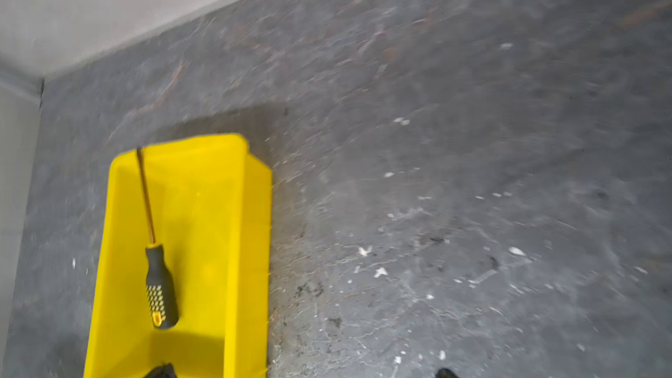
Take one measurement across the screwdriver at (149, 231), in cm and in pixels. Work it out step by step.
True size ≈ 19.4 cm
Edges: (135, 150), (167, 328)
Size in pixels = √((167 - 135)² + (328 - 150)²) = 181 px
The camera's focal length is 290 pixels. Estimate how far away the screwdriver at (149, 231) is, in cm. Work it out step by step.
Depth = focal length × true size / size in pixels = 290 × 19.4 / 181 = 31.1 cm
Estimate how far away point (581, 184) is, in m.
0.24
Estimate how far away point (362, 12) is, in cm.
34.2
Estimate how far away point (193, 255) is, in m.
0.36
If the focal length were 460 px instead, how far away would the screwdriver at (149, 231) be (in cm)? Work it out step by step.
Depth = focal length × true size / size in pixels = 460 × 19.4 / 181 = 49.3 cm
